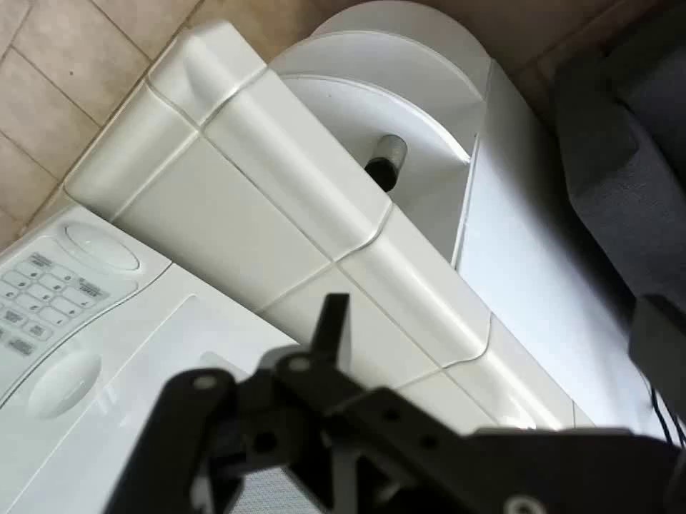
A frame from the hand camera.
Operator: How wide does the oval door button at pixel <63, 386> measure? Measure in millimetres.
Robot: Somewhere near 30 mm.
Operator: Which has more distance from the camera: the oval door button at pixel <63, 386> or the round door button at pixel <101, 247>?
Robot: The round door button is further.
